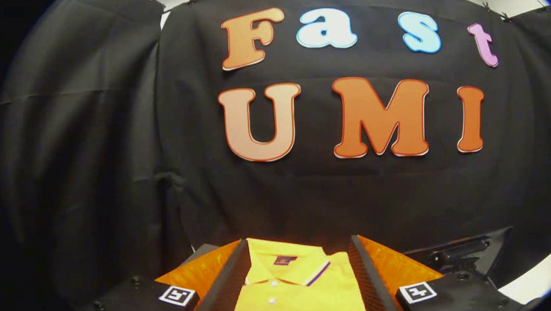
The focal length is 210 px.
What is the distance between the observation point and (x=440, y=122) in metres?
0.604

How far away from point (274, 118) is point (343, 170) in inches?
12.55

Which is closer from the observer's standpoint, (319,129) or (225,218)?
(319,129)

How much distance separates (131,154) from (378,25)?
1.073 m

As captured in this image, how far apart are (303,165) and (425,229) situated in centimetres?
62.2

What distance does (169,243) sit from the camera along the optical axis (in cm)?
65.9

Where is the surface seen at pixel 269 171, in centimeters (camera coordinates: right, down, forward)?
(-2.2, 6.4, 75.1)

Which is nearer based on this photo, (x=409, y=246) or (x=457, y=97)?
(x=457, y=97)

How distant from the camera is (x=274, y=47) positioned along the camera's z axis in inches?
27.17

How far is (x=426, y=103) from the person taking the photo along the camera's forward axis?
60.5 centimetres

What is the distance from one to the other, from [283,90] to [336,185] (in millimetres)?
426

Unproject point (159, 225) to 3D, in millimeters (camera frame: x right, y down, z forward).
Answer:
(-427, 284, 628)

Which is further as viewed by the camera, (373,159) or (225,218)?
(225,218)

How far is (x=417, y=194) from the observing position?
0.661m

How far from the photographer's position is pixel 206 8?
28.10 inches

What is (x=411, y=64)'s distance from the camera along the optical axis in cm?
59.4

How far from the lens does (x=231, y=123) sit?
0.754 m

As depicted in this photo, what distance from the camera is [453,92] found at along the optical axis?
1.874ft

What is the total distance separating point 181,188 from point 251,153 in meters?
0.313

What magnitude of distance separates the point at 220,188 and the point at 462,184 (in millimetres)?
1017

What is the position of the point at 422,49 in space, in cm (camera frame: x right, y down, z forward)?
(57.0, -48.9, 57.4)
